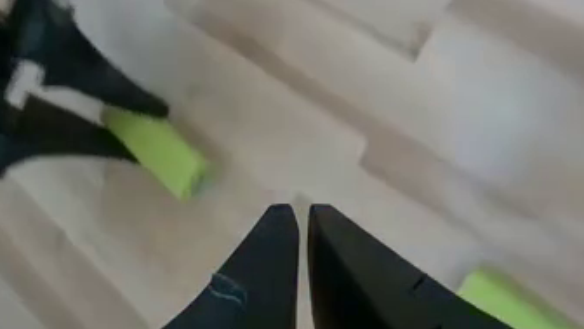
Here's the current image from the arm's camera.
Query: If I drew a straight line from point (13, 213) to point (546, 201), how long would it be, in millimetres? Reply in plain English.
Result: The vector from point (13, 213) to point (546, 201) has a length of 369 mm.
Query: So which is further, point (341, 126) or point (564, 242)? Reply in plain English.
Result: Between point (341, 126) and point (564, 242), the greater distance from the camera belongs to point (341, 126).
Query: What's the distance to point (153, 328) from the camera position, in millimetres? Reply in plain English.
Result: The camera is separated from point (153, 328) by 359 mm.
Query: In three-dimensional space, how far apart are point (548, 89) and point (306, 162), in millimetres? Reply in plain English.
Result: The distance of point (548, 89) from point (306, 162) is about 118 mm.
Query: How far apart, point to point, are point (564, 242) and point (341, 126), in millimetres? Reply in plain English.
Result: The distance separating point (564, 242) and point (341, 126) is roughly 111 mm.
